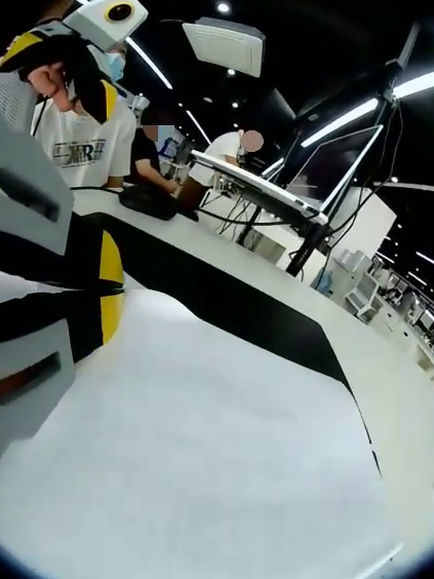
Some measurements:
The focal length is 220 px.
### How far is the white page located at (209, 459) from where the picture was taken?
0.065 m

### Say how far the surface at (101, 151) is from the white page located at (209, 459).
0.710 m

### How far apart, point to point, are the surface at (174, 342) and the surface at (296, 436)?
0.086 m

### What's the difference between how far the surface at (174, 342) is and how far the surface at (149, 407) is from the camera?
0.041 m

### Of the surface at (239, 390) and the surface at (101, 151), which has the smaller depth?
the surface at (239, 390)

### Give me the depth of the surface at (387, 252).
3.784 m

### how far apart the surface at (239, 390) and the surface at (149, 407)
0.051 m

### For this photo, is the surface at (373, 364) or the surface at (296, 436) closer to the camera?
the surface at (296, 436)

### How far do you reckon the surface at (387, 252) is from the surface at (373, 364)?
5.186 m

